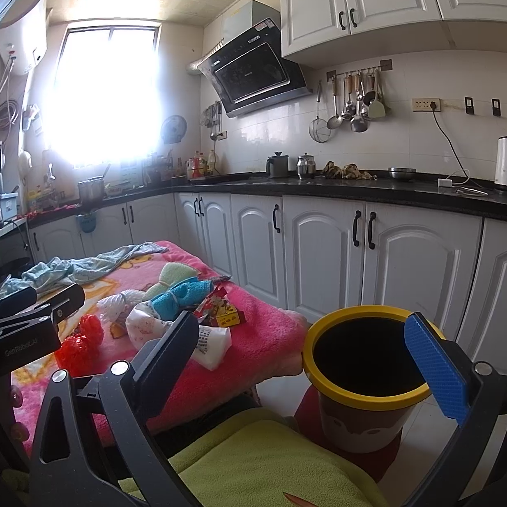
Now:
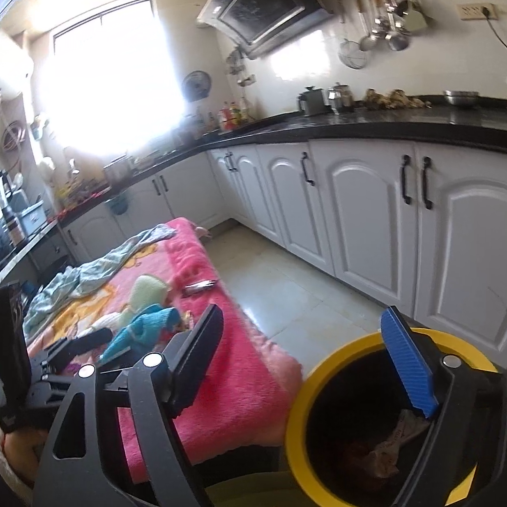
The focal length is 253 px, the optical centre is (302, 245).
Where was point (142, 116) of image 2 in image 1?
[120, 145]
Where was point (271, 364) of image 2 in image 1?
[289, 314]
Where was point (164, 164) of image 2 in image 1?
[135, 196]
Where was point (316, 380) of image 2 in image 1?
[316, 331]
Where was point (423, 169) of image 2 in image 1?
[370, 221]
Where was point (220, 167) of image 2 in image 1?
[184, 210]
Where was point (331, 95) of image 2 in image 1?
[299, 162]
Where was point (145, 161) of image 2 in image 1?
[114, 189]
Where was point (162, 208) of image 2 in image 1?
[125, 237]
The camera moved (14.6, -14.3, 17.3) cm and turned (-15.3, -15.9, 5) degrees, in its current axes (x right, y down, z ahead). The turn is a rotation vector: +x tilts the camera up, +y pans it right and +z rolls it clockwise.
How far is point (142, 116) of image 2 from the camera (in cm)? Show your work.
Same point in image 1: (120, 145)
Lens distortion: too large to triangulate
Estimated depth ≈ 170.1 cm
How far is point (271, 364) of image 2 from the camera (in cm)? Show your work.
Same point in image 1: (289, 314)
Lens distortion: too large to triangulate
Estimated depth ≈ 28.1 cm
